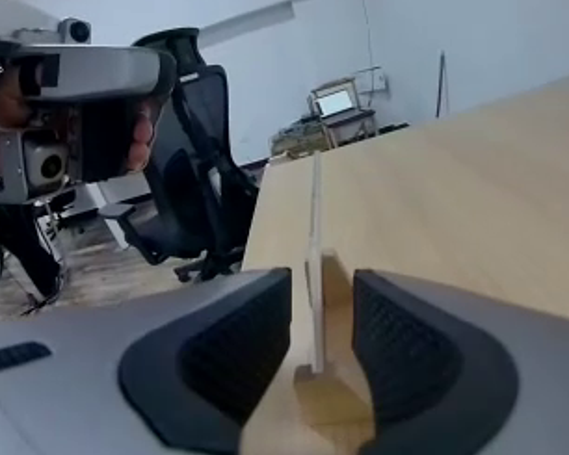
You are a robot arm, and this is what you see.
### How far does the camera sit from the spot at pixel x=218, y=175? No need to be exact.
1.00m.

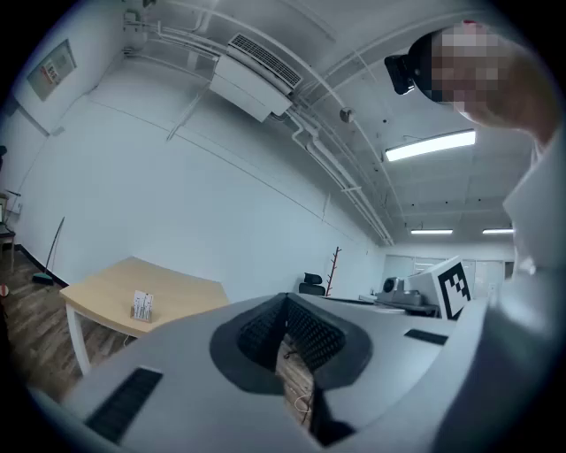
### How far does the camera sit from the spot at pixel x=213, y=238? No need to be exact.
1.28m.

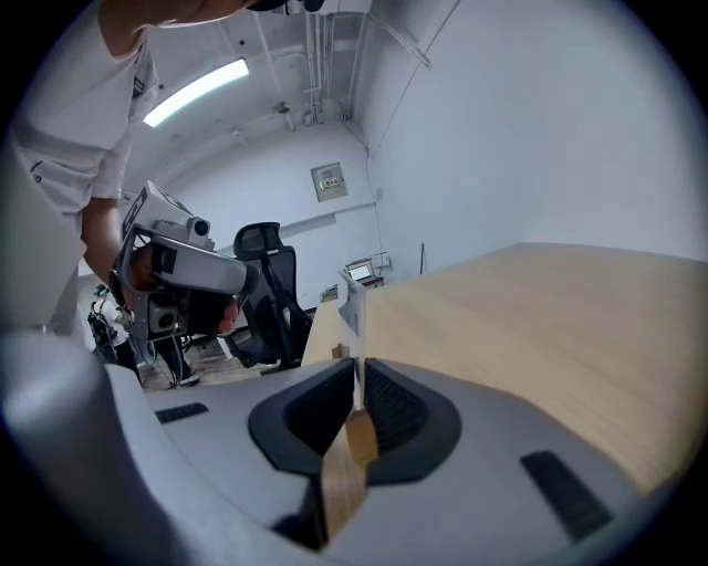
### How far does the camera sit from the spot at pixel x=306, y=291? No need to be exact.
2.53m.

